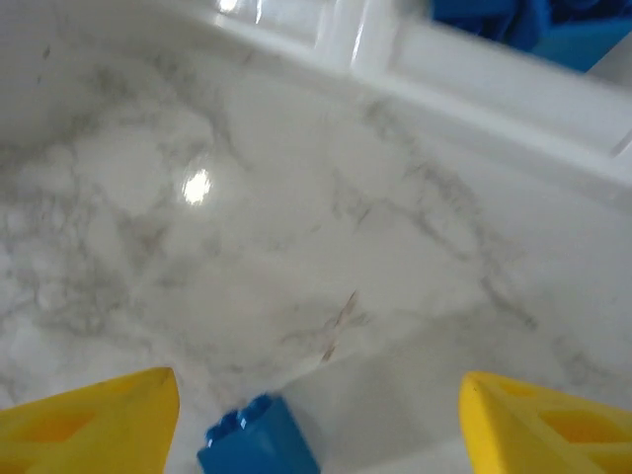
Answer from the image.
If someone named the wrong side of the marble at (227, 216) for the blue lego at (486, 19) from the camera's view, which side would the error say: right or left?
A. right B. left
B
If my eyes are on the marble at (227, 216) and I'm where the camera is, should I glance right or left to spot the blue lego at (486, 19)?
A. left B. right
B
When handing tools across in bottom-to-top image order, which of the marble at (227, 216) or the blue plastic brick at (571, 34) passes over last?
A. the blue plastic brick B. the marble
A
